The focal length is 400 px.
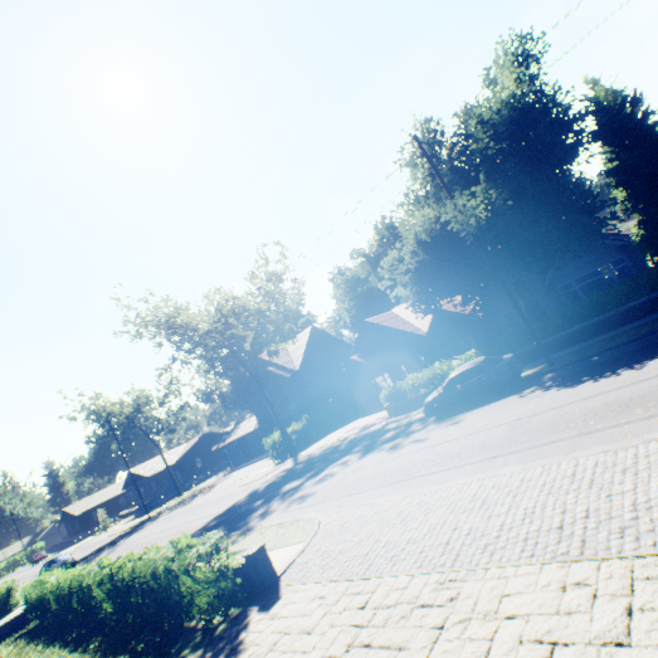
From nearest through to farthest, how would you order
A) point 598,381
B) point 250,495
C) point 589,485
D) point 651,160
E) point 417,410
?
point 589,485
point 598,381
point 651,160
point 417,410
point 250,495

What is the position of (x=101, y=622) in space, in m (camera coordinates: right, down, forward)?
(-7.88, 10.17, 14.23)

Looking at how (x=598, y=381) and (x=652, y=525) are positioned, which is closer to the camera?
(x=652, y=525)

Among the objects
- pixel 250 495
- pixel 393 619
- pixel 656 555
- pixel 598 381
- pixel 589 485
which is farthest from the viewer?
pixel 250 495

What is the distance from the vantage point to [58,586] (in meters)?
16.7

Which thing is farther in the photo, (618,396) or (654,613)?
(618,396)

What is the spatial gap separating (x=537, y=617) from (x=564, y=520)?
6.52 ft

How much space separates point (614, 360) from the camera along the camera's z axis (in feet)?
44.5

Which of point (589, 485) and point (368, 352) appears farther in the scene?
point (368, 352)

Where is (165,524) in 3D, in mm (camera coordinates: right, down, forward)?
(-13371, 15999, 33432)

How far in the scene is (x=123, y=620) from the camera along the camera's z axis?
1281cm

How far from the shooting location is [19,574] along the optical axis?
7015cm

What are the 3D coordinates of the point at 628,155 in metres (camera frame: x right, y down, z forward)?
(13.45, -7.78, 17.78)

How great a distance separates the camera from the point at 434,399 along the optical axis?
18.8m

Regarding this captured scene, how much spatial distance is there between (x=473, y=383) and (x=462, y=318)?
14270 mm

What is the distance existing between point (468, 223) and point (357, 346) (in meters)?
21.9

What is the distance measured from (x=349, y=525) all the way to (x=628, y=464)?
22.8ft

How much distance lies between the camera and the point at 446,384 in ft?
60.9

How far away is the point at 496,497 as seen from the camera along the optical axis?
8237 millimetres

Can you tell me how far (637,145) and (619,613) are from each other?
21077 millimetres

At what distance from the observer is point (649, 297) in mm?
16851

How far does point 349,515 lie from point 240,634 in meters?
4.39

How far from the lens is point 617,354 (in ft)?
46.5
